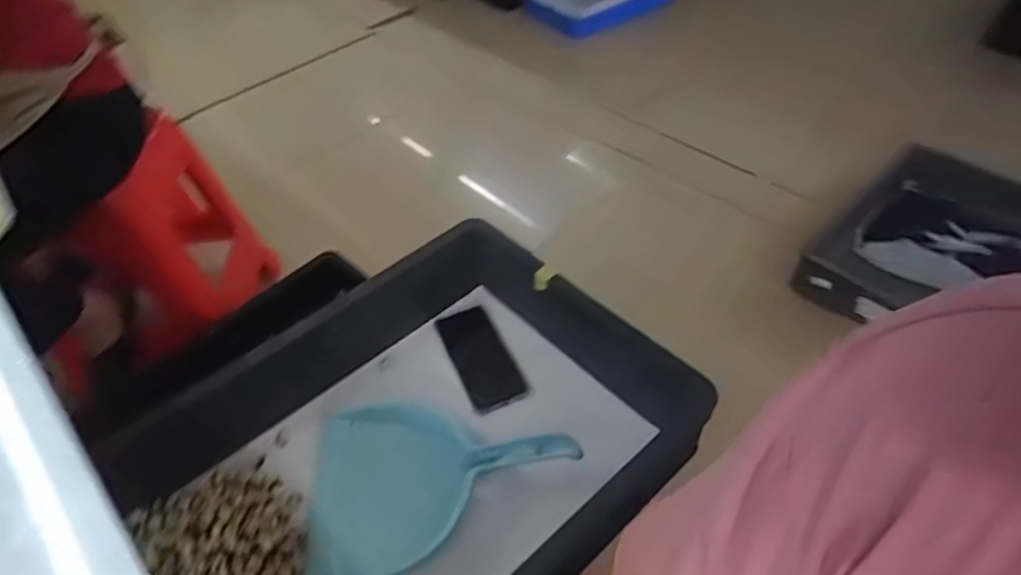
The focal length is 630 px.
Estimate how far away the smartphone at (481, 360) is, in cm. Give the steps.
Edge pixels: (459, 311), (505, 405)
True size parallel to the image plane: about 13.9 cm
Apparent size = sqrt((505 - 459)^2 + (405 - 311)^2) = 105 px
Depth = focal length * true size / apparent size = 630 * 13.9 / 105 = 83.4 cm
